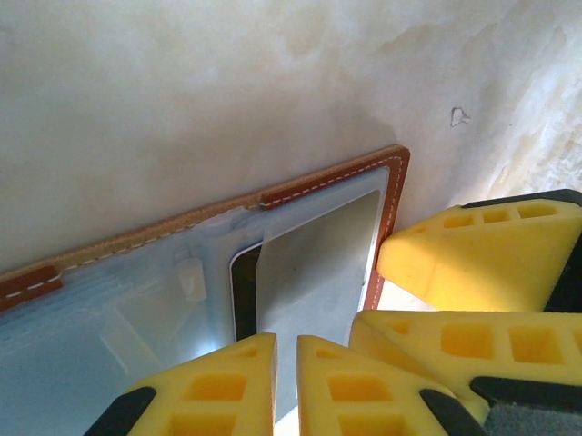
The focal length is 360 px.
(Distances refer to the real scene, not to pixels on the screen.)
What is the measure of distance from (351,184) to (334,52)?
0.04 meters

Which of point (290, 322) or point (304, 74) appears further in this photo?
point (290, 322)

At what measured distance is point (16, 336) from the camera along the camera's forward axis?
0.06m

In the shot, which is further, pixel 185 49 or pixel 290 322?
pixel 290 322

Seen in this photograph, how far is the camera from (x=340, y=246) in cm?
11.5

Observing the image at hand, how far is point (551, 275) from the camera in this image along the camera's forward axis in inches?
4.43

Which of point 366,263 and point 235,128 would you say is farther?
point 366,263

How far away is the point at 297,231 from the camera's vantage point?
0.10m

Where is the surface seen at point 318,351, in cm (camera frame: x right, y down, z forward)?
(0.8, 2.9, 8.0)

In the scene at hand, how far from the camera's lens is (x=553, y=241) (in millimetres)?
109

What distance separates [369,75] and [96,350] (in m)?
0.09

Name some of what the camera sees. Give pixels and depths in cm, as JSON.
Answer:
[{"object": "credit cards", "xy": [314, 263], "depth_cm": 10.9}]

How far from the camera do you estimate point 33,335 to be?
0.06 meters

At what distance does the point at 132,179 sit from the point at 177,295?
0.03 m

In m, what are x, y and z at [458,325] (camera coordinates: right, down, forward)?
(0.038, 0.023, 0.079)

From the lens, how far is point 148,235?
71 mm

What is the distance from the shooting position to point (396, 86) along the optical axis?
0.10 meters

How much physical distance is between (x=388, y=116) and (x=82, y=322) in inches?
3.67
